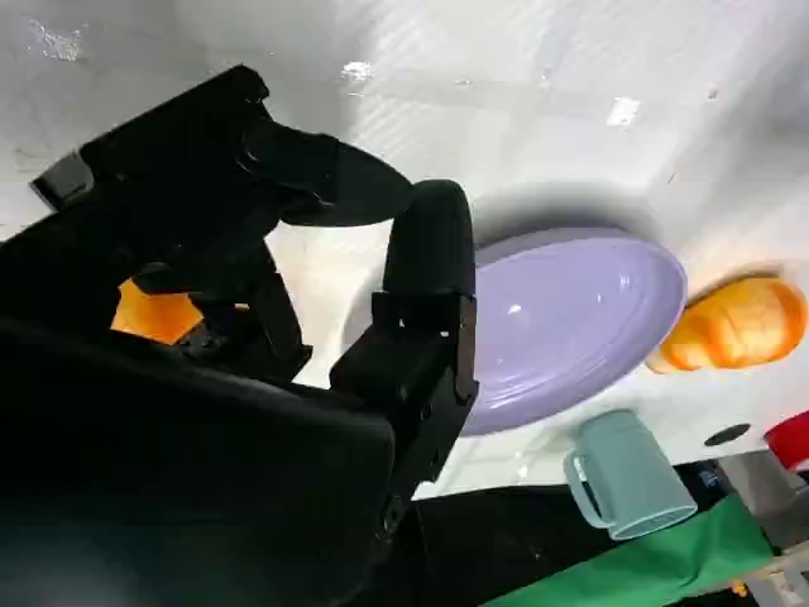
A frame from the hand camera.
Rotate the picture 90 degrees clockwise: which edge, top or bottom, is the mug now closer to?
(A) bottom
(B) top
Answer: A
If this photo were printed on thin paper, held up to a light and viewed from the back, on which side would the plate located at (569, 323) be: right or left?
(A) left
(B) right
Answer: A
